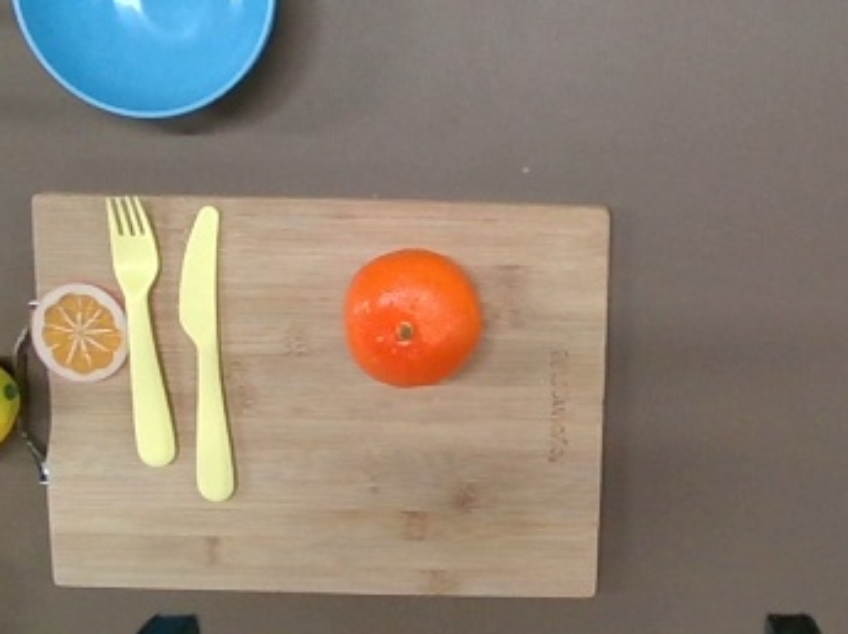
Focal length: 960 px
Q: Identify the smaller object in real life: the cutting board at (458, 485) or the orange at (416, 320).
A: The orange.
Q: Direction in the image for moving the orange at (416, 320) to the cutting board at (458, 485)? Answer up or down.
A: Down.
